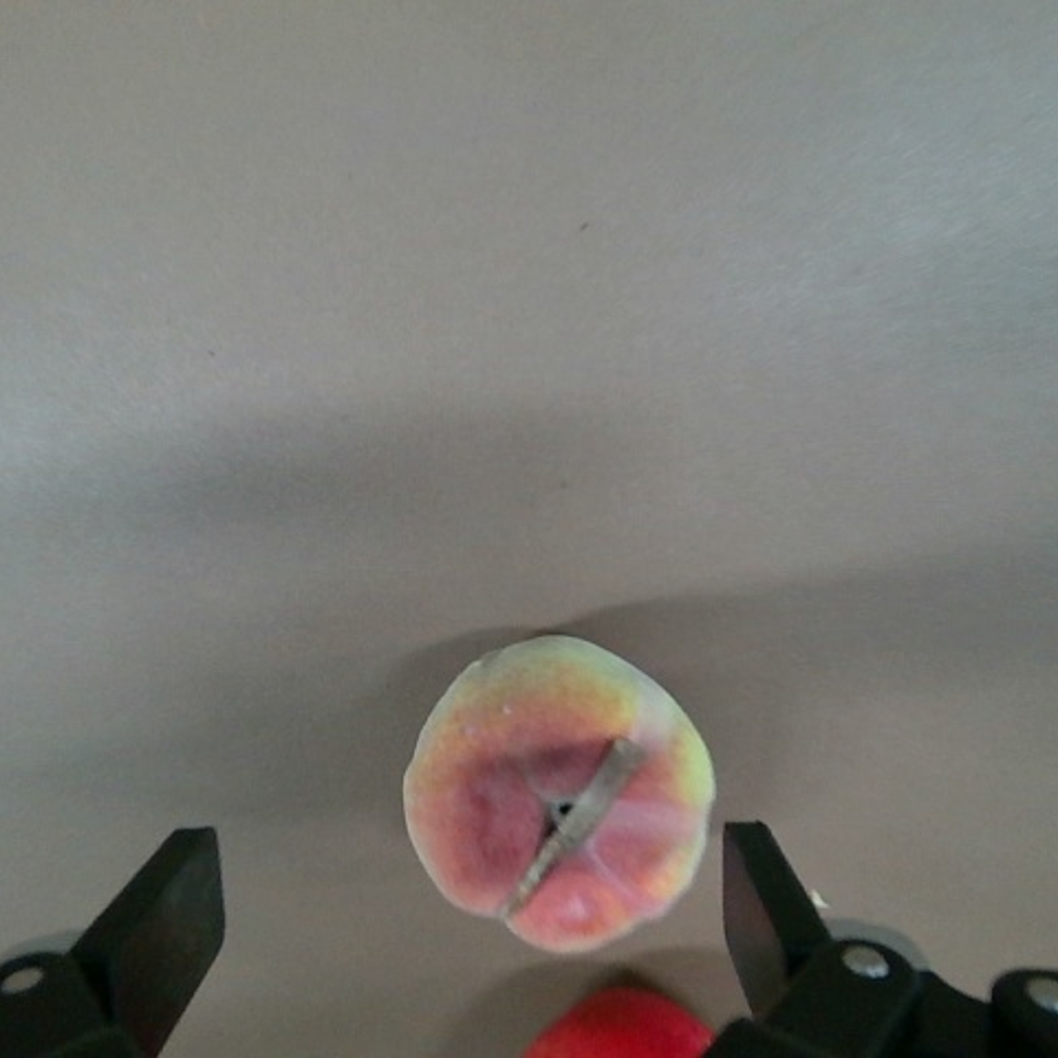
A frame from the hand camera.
| the peach @ <560, 781> camera depth (inches) | 8.0 |
| object width the peach @ <560, 781> (inches) | 2.9 |
